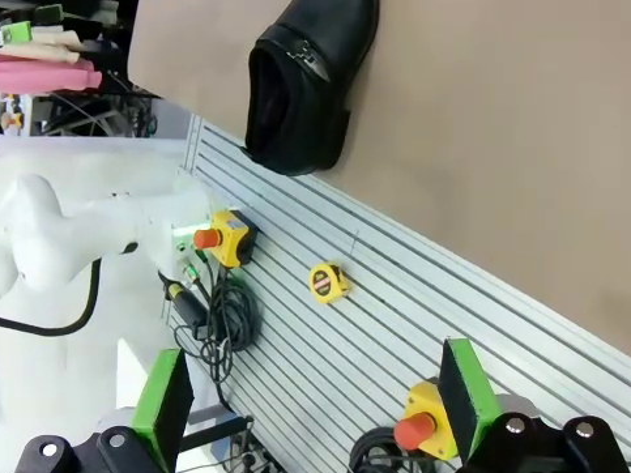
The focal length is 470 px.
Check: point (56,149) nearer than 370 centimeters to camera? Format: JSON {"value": true}
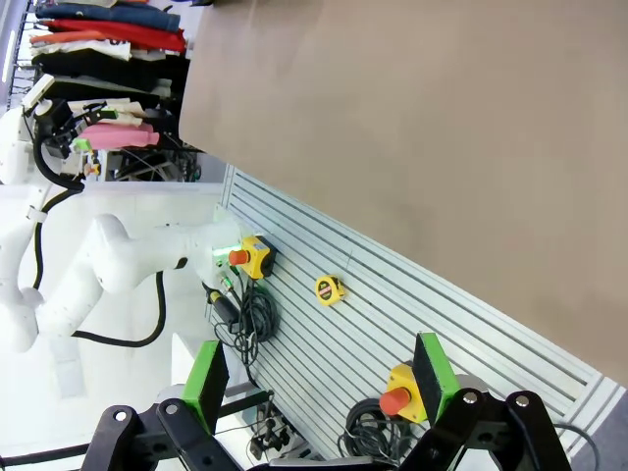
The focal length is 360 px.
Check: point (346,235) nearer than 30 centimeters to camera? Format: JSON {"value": false}
